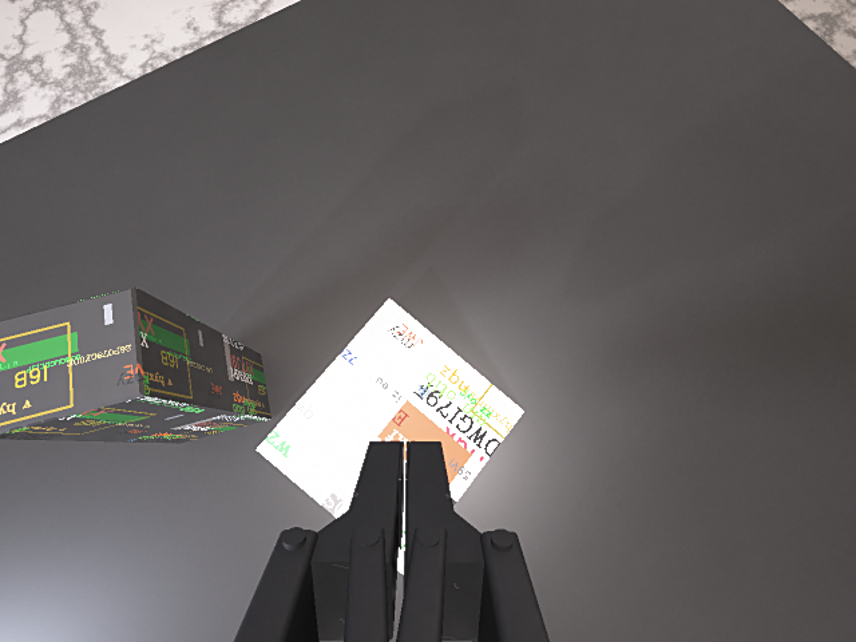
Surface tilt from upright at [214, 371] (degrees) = 0°
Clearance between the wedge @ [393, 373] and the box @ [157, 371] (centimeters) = 0.8 centimeters
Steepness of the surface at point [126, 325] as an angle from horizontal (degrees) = 1°
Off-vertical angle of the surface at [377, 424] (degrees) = 80°
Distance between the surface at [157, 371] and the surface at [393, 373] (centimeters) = 9.2 centimeters
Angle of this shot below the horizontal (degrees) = 74°
